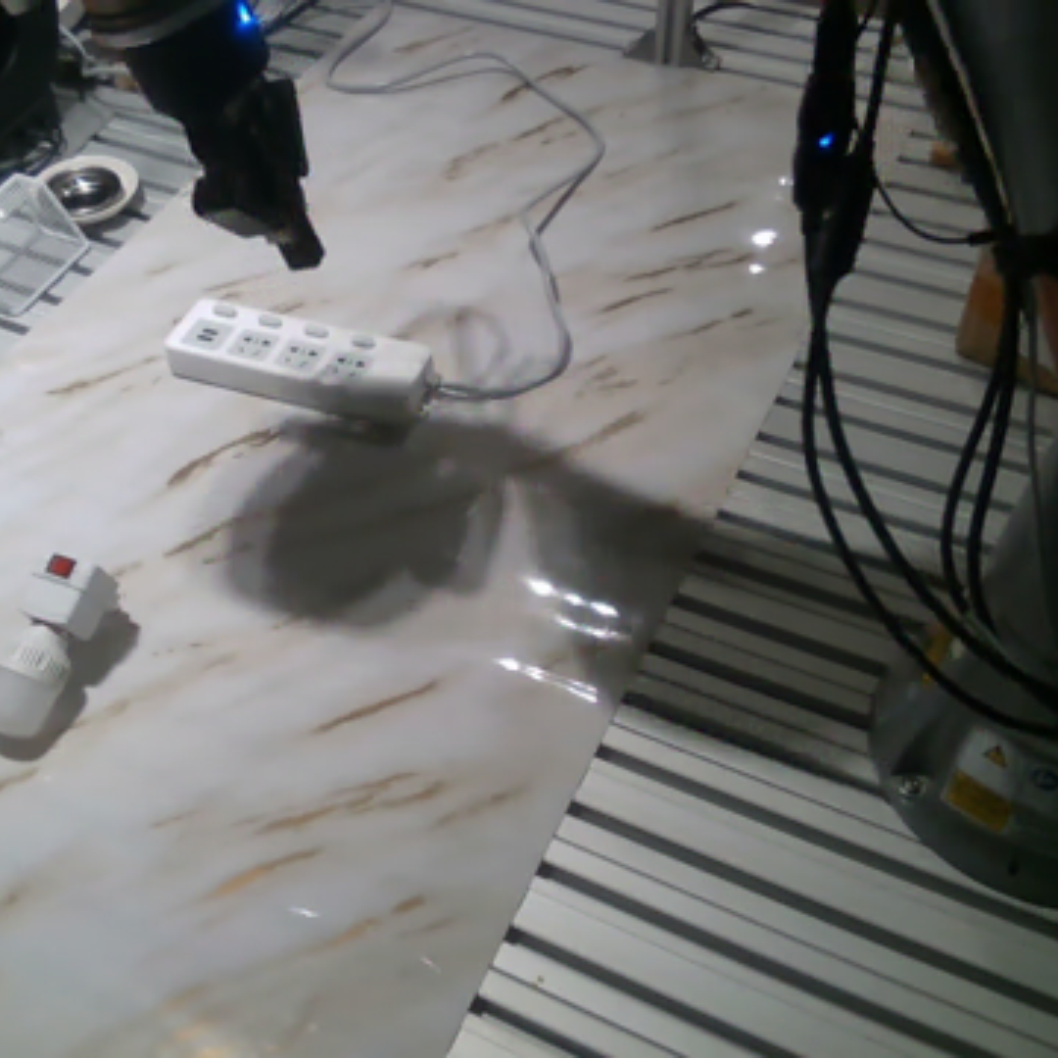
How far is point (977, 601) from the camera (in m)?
0.706
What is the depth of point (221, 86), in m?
0.731
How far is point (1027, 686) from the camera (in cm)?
68.7
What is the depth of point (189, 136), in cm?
75.1
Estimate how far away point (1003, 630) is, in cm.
68.9
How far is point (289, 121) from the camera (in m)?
0.823
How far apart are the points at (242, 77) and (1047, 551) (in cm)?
49.0
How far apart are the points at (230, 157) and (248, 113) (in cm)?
3.6
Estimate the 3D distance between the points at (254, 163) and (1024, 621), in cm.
48.9
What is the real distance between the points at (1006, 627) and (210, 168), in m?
0.491
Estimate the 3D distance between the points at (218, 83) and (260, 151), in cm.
5.2
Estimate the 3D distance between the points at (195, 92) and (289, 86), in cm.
10.4
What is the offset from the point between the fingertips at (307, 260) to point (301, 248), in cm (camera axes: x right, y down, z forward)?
-0.1, -0.3, -2.1
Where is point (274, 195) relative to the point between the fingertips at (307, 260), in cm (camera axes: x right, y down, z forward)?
-1.3, -2.7, -5.5
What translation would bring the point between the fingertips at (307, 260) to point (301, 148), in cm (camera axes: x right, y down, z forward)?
-0.1, -6.4, -2.2
